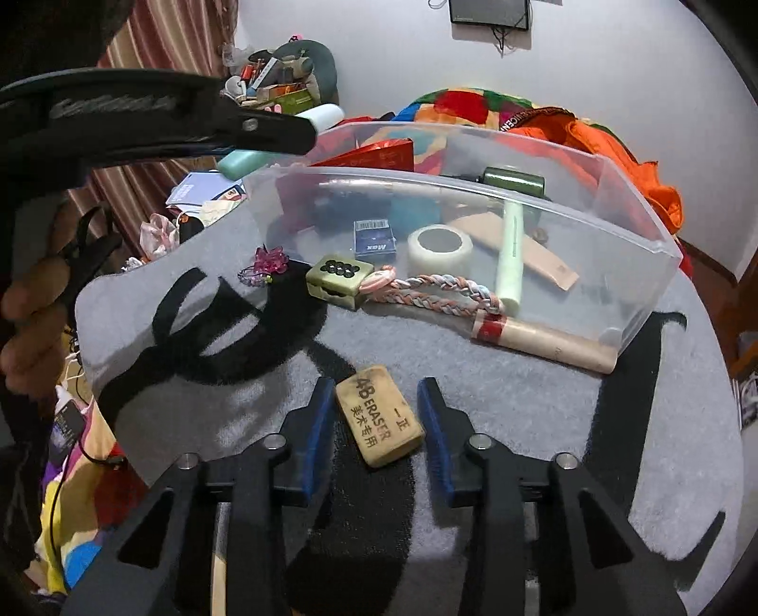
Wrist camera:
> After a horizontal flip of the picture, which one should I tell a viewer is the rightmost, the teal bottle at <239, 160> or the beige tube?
the teal bottle
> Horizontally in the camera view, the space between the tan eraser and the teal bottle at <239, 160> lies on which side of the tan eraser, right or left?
left
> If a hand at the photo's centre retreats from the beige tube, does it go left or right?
left
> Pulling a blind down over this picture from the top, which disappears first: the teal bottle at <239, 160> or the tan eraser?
the teal bottle
